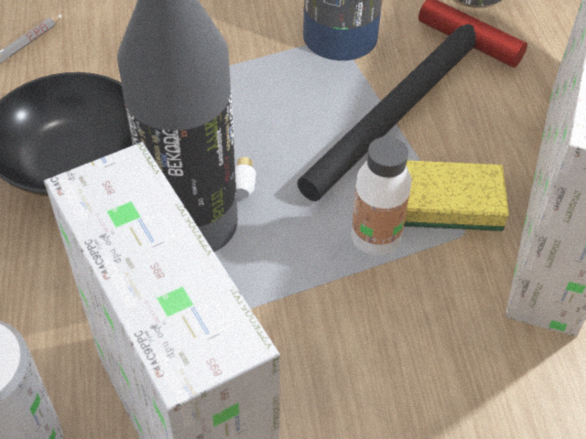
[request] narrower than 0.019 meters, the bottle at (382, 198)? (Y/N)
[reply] N
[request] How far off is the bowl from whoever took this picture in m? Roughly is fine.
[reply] about 0.82 meters
